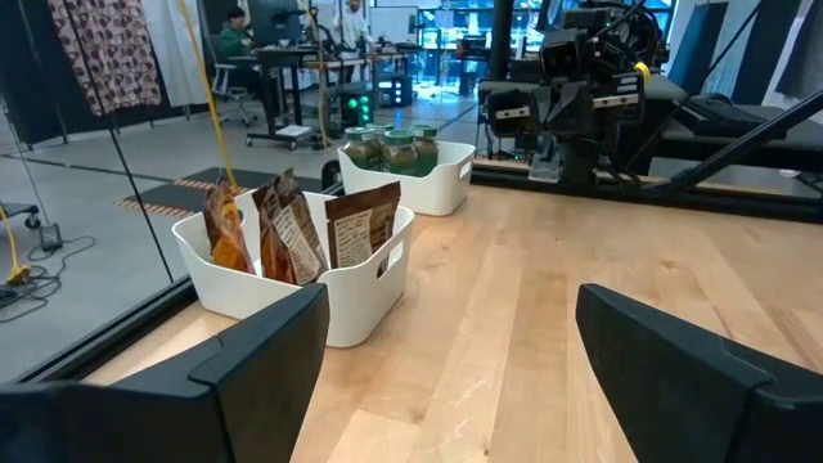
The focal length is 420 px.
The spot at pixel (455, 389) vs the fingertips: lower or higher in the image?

Lower.

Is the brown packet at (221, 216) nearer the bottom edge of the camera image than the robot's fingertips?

No.

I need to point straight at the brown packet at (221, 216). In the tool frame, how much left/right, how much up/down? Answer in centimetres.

18.1 cm left / 5.3 cm down.

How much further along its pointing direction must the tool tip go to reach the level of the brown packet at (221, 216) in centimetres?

25.2 cm.

